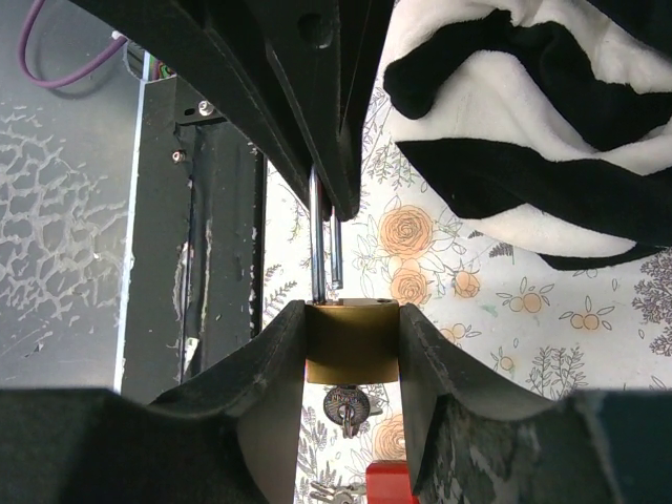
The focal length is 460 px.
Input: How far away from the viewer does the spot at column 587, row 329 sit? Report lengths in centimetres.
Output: 27.7 centimetres
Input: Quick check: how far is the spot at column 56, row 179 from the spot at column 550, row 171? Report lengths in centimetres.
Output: 44.4 centimetres
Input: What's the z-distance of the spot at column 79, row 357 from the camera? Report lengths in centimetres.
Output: 40.1 centimetres
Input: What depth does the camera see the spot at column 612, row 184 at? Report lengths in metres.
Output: 0.216 metres
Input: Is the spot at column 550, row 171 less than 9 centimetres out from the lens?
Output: No
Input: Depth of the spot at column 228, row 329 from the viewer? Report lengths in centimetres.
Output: 36.0 centimetres
